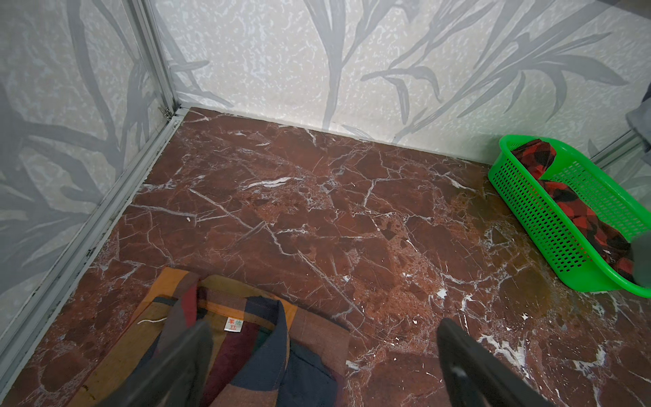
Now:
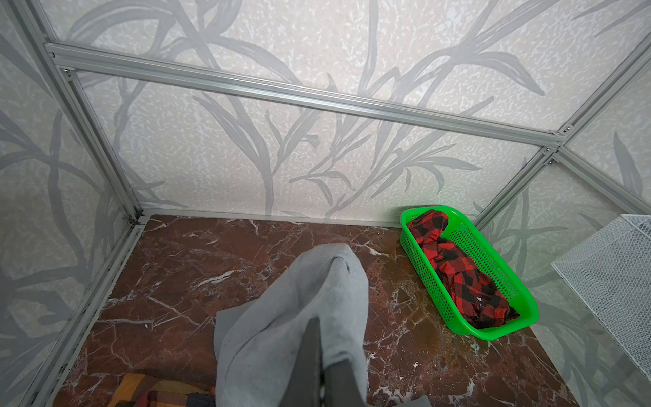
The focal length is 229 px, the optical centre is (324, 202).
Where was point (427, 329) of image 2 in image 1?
[533, 279]
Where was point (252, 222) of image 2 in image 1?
[308, 131]
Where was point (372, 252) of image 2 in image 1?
[455, 184]
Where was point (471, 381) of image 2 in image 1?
[600, 348]
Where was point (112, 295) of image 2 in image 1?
[147, 181]
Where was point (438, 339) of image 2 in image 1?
[550, 292]
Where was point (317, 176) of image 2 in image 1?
[399, 73]
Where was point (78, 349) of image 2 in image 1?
[108, 232]
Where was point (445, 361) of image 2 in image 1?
[562, 319]
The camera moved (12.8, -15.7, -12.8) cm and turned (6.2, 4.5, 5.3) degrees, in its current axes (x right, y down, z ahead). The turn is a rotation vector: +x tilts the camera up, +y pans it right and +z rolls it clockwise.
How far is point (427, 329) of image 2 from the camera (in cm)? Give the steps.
Same point in image 1: (533, 279)
Lens distortion: small, but non-square pixels can throw off triangulation
Depth ≈ 60.1 cm
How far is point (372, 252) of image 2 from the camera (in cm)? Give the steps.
Same point in image 1: (455, 184)
Lens distortion: small
Without the rotation = (455, 184) rotated by (-6.2, -4.5, -5.3) degrees = (431, 198)
Disparity in x = 431 − 372 = 59 px
Pixels from centre = 431 − 324 = 107 px
Depth = (focal length × move right − pixels from centre × move ahead) ÷ disparity = (229 × 12.8 − 107 × (-12.8)) ÷ 59 = (2931.2 − (-1369.6)) ÷ 59 = 4300.8 ÷ 59 = 72.9 cm
